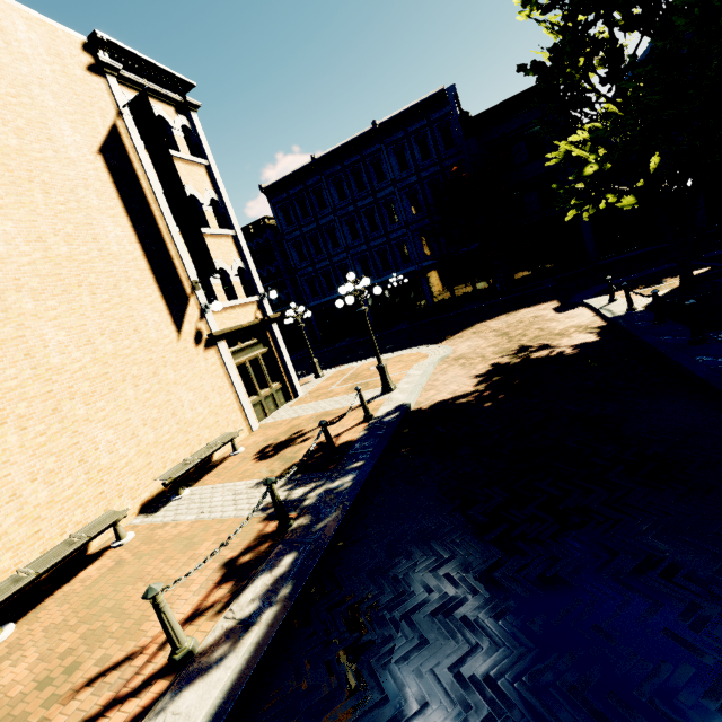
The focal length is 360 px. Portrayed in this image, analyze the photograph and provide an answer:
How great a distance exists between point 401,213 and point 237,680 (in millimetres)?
26710

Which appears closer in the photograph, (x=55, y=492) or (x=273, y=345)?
(x=55, y=492)

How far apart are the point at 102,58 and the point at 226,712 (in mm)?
14216

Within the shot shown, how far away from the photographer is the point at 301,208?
2869cm

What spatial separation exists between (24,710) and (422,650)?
442cm

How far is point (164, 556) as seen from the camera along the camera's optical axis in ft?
19.7

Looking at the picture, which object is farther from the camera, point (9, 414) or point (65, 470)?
point (65, 470)

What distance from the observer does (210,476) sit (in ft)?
29.6

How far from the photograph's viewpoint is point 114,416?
8.12 m

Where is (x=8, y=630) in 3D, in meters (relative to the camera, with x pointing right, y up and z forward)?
(-5.24, -4.00, 5.36)

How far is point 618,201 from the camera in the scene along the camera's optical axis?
2122 centimetres

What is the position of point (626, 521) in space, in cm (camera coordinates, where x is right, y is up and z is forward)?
(280, -169, 380)

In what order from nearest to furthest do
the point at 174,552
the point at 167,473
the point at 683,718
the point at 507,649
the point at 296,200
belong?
the point at 683,718 → the point at 507,649 → the point at 174,552 → the point at 167,473 → the point at 296,200

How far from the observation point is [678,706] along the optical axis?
232 cm

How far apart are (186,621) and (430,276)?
25.3 meters

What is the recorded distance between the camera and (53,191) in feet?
26.5

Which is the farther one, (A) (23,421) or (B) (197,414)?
(B) (197,414)

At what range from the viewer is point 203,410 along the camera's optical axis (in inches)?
405

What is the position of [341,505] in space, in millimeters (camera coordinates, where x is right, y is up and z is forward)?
(-309, -2267, 5645)

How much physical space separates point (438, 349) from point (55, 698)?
13.4 meters

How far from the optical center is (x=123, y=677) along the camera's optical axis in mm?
3891

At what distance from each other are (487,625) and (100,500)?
784 cm

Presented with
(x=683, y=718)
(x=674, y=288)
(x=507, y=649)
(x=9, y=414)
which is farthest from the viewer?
(x=674, y=288)
